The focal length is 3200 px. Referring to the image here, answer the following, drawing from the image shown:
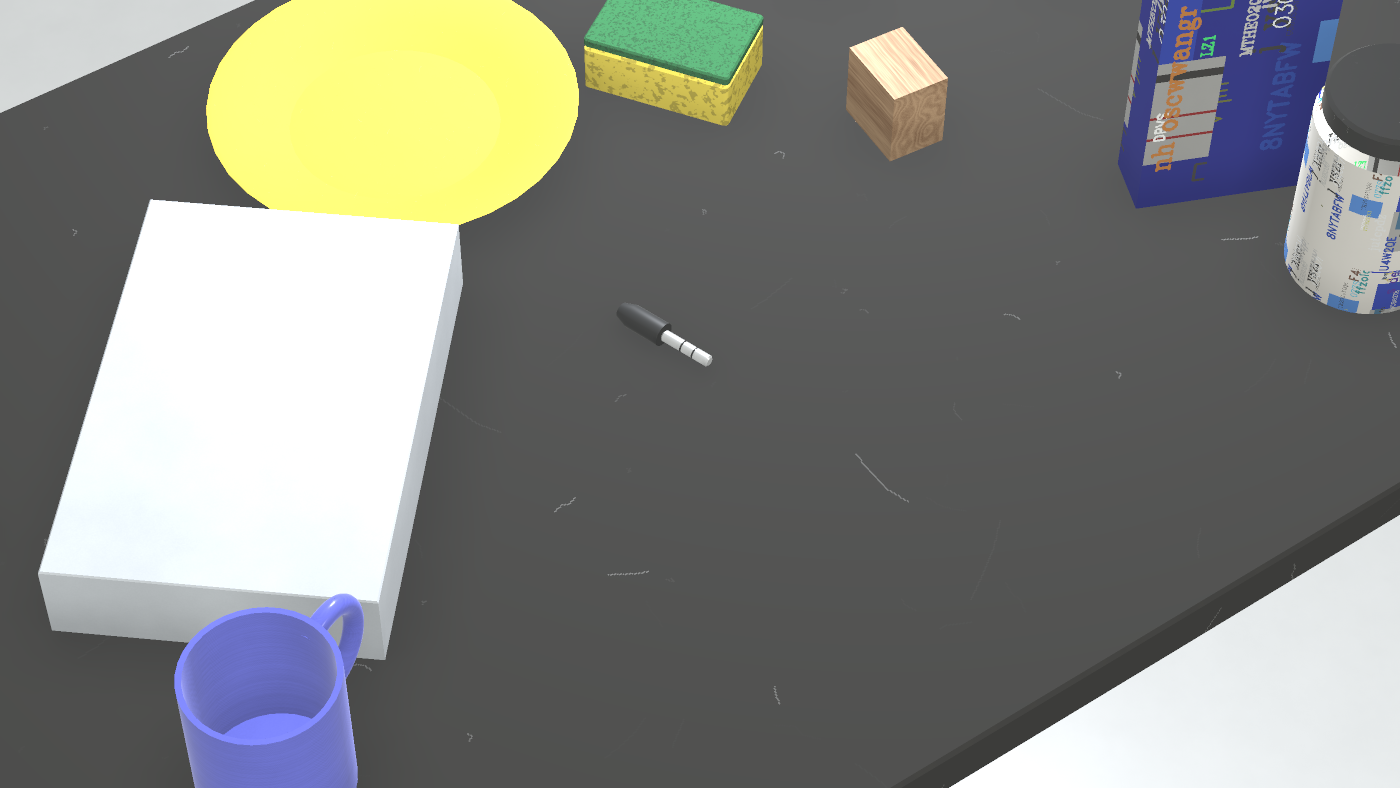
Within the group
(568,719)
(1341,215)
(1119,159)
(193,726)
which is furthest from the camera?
(1119,159)

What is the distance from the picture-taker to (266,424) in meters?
1.565

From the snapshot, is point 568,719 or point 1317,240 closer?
point 568,719

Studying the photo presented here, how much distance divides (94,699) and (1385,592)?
131.1cm

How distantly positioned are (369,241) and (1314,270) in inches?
19.30

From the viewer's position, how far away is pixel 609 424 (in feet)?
5.339

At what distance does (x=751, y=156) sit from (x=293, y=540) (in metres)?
0.378

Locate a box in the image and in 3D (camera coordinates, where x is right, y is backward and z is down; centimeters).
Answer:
[256, 422], at (-21.7, -156.6, 1.4)

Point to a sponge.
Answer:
(675, 55)

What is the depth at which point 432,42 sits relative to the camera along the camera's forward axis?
1.799 meters

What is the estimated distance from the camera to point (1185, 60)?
1647 mm

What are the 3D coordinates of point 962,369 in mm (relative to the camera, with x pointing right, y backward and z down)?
(135, -1653, -13)

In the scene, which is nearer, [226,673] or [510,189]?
[226,673]

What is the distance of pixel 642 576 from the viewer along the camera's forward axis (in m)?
1.565

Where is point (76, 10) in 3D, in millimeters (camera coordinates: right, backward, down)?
(-576, -2958, -354)

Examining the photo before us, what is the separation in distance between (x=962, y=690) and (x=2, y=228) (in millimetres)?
581

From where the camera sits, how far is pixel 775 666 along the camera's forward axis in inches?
60.24

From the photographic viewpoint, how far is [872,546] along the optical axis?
5.175 ft

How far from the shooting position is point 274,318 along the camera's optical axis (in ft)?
5.282
